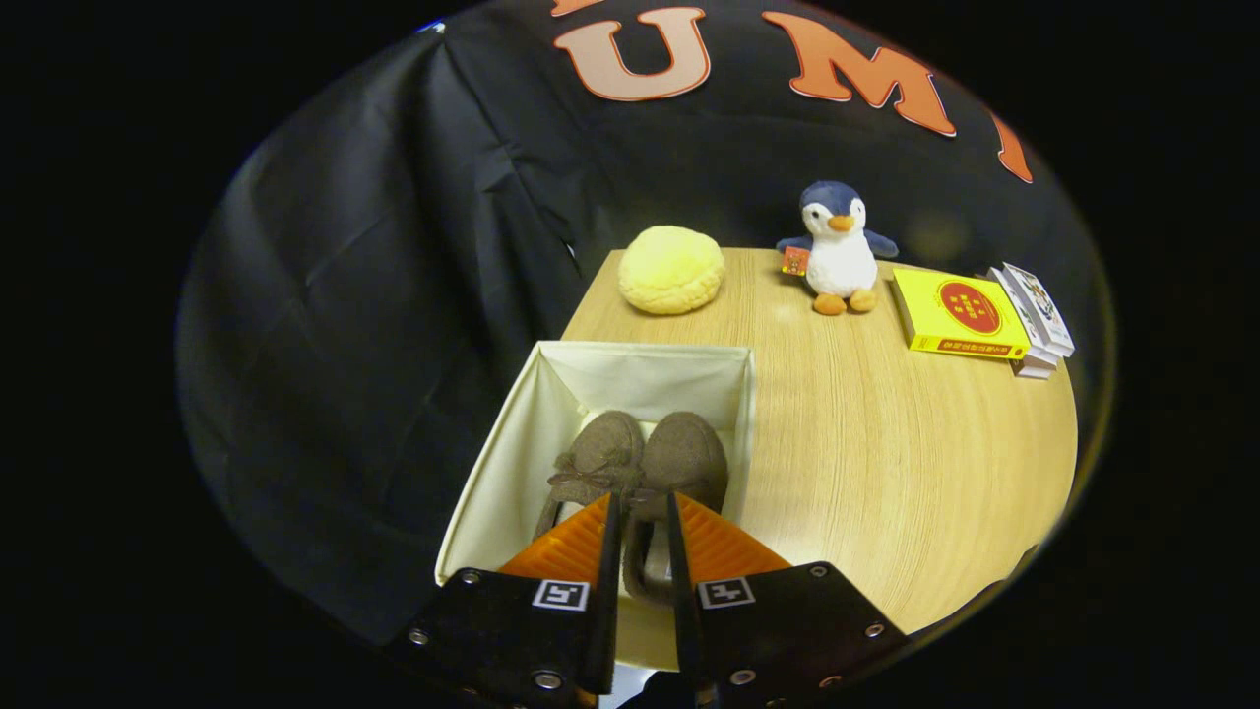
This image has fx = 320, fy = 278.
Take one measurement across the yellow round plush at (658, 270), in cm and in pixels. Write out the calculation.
Physical size ≈ 15.8 cm
Opposite edges: (617, 270), (724, 270)
Size in pixels = 724 - 617 = 107 px
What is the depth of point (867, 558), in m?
0.221
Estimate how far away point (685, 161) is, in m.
0.552
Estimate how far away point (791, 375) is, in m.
0.392
